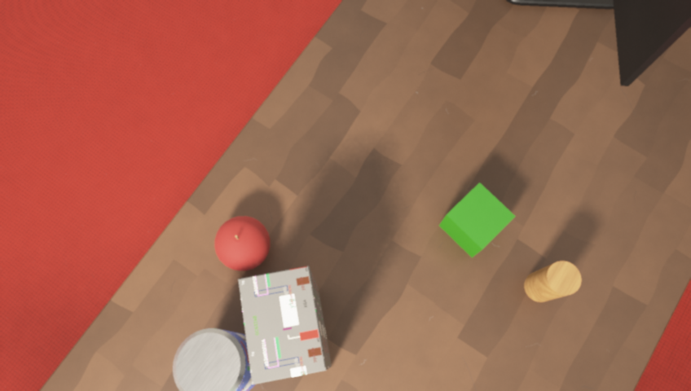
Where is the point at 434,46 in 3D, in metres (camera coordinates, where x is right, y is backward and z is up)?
(0.116, -0.731, 0.194)

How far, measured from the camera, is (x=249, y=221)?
2.028 ft

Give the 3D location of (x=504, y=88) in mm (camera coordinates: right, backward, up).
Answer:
(202, -714, 136)

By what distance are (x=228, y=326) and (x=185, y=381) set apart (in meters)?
0.134

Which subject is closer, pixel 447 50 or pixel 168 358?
pixel 168 358

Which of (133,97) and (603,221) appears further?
(133,97)

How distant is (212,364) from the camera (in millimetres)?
507

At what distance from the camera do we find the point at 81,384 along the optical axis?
2.031 ft

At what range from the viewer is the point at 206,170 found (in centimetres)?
167.8

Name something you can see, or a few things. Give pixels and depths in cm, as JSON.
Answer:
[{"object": "cylinder", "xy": [552, 282], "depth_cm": 57.1}, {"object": "box", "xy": [283, 325], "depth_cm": 47.7}]

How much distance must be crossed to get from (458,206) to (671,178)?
10.96 inches

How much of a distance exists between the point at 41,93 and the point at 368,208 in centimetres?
148.6

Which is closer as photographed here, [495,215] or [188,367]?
[188,367]

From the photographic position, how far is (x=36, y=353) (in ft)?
5.043

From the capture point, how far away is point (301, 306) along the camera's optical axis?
48.1cm

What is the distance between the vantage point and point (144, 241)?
1.620 m

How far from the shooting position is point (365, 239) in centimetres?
66.2

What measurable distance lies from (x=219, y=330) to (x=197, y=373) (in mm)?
41
